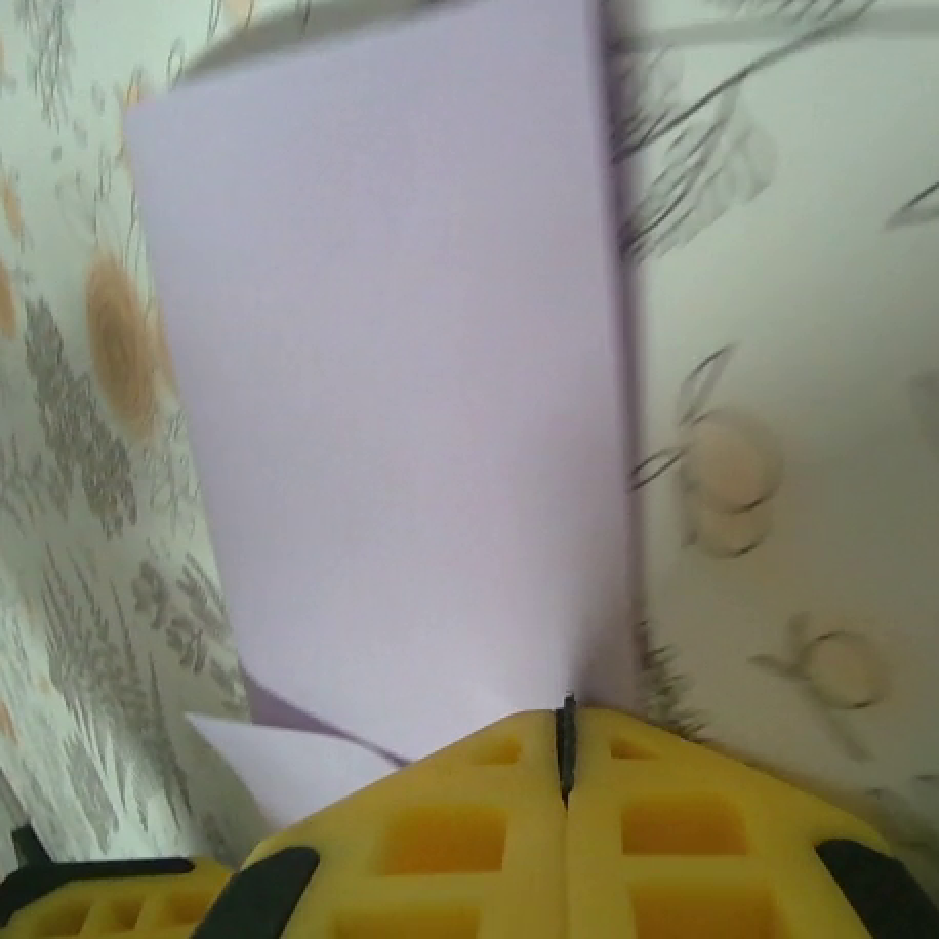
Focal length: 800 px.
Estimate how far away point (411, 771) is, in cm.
7.5
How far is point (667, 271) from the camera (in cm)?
7.3
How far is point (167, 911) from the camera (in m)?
0.172
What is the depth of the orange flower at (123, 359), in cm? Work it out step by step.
True span: about 4.1 cm
Endpoints: (108, 256), (134, 434)
Span in pixels = sqrt((134 - 108)^2 + (434 - 256)^2) = 180 px
Distance = focal length * true span / span in pixels = 800 * 4.1 / 180 = 18.2 cm
